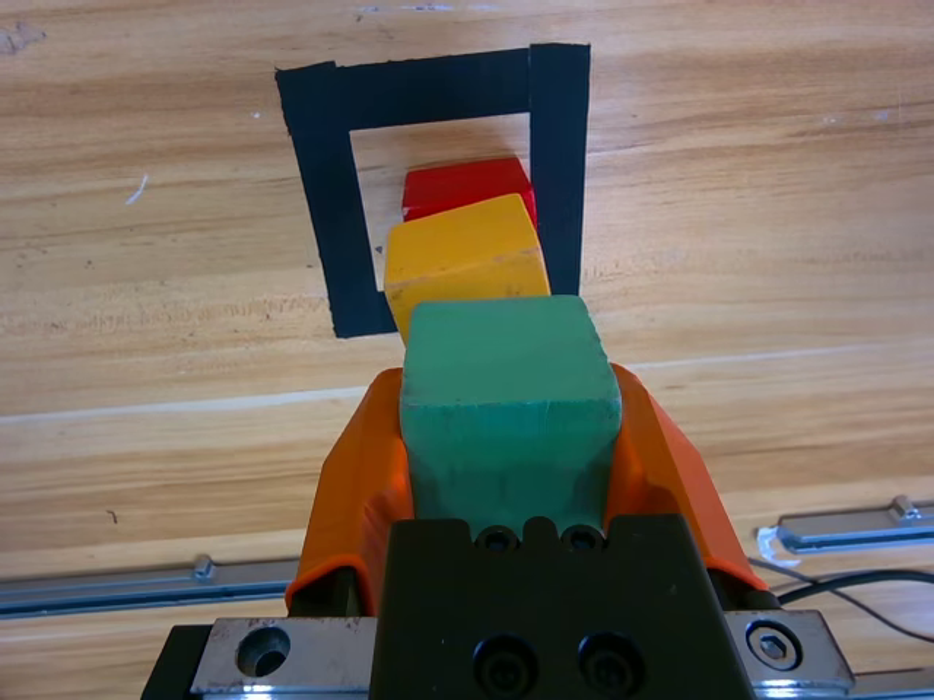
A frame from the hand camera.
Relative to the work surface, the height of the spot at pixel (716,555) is 6.1 in.
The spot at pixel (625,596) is 6.6 in above the work surface.
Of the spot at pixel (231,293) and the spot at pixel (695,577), the spot at pixel (695,577) is higher.
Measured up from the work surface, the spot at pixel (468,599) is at 6.6 in.
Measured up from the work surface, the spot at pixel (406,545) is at 6.2 in.
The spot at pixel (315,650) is 6.6 in above the work surface.
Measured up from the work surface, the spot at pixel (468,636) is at 6.7 in.
